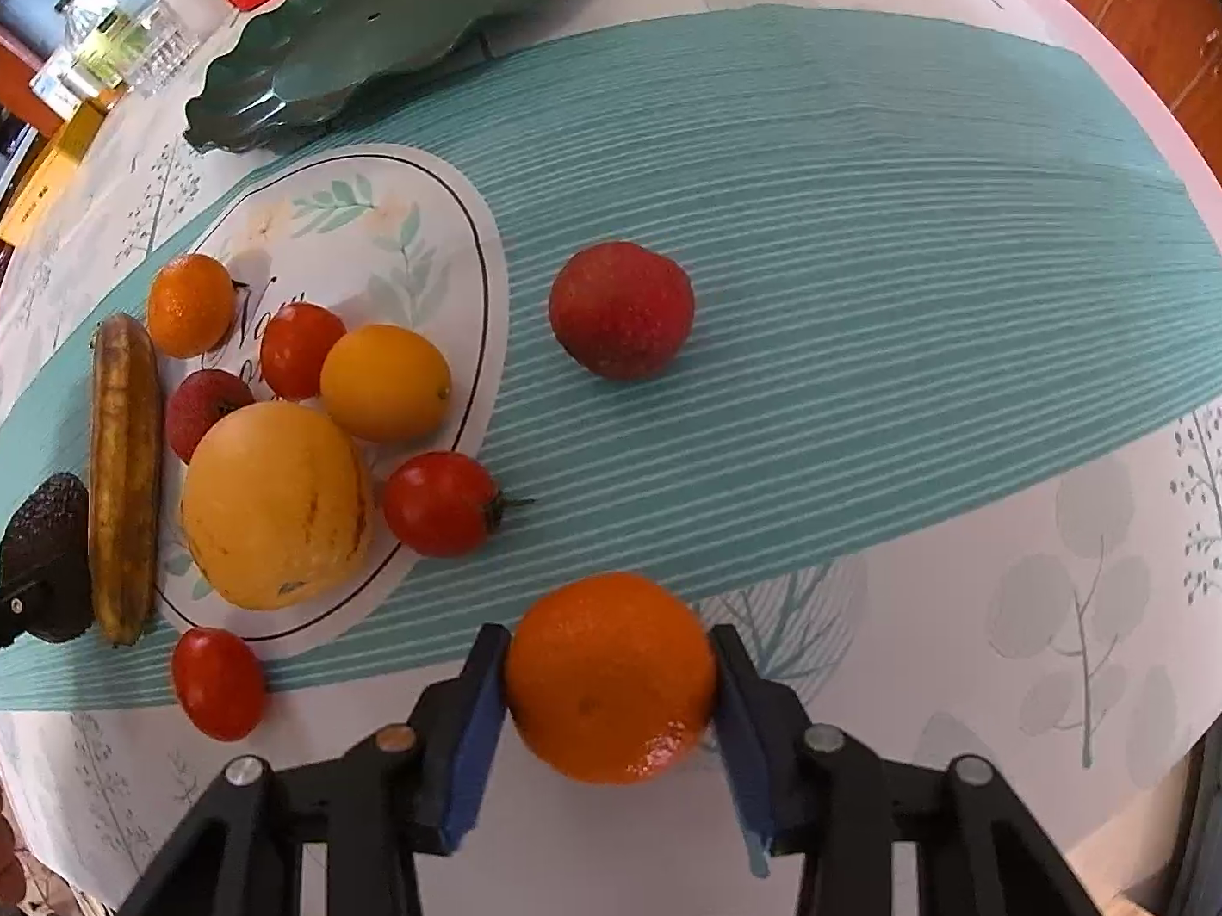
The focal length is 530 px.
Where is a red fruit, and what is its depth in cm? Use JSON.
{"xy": [622, 306], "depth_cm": 10.9}
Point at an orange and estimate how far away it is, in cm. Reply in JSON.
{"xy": [607, 663], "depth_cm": 9.6}
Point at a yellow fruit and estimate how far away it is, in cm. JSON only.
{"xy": [277, 516], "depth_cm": 10.1}
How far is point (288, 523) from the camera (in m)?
0.102
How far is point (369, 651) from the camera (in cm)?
13.7
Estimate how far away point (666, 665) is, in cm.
9.6
